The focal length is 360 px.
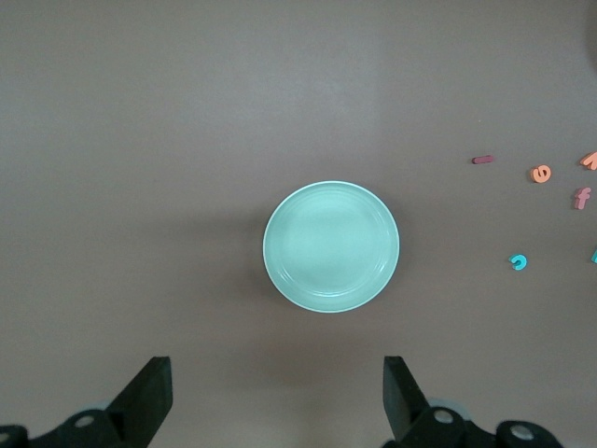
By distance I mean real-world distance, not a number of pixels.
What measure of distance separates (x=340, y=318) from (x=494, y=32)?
0.46m

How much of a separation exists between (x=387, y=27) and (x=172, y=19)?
28.6 cm

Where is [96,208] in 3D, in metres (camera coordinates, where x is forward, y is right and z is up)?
(0.521, -0.297, 0.028)

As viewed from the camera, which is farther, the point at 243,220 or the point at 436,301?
the point at 436,301

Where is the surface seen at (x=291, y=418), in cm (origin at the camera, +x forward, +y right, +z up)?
(60.7, -1.7, -32.2)

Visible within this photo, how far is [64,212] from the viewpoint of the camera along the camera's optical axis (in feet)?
1.71

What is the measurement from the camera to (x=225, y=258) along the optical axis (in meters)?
0.54

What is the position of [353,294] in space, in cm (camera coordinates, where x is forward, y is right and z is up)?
(54.8, 7.8, -10.0)

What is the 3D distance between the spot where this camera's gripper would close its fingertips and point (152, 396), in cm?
5.5

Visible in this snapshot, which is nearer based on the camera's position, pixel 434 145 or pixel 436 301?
pixel 434 145

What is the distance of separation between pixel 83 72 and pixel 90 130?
0.07 meters

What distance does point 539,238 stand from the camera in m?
0.55

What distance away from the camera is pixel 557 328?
1.924ft

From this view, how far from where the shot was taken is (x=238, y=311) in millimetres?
562

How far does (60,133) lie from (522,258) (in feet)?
2.30

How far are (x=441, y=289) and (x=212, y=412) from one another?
426 millimetres

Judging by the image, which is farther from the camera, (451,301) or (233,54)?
(451,301)

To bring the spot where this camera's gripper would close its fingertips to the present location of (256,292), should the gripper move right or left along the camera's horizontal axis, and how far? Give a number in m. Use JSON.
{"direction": "left", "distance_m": 0.059}

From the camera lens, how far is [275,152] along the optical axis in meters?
0.51

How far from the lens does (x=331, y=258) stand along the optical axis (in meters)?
0.54

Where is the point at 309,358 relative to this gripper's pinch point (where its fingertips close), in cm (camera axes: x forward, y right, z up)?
(41.9, 2.3, -14.9)

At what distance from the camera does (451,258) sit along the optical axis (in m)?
0.56

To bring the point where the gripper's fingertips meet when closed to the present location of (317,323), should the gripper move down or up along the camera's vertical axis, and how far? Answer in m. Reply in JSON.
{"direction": "down", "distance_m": 0.088}

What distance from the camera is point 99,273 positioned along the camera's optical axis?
54.2 centimetres

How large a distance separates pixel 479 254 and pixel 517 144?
0.17 metres
